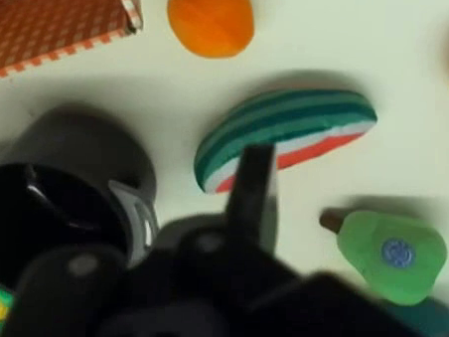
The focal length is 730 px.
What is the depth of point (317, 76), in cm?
51.2
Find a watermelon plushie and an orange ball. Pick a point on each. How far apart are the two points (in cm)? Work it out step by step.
Watermelon plushie: pixel (304, 119), depth ≈ 48.0 cm
Orange ball: pixel (211, 10), depth ≈ 44.8 cm
Offset across the image ≈ 8.9 cm
Depth offset = 48.0 - 44.8 = 3.2 cm
Distance = √(offset across the image² + depth offset²) = √(8.9² + 3.2²) = 9.5 cm
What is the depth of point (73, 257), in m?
0.107
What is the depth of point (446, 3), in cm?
48.6
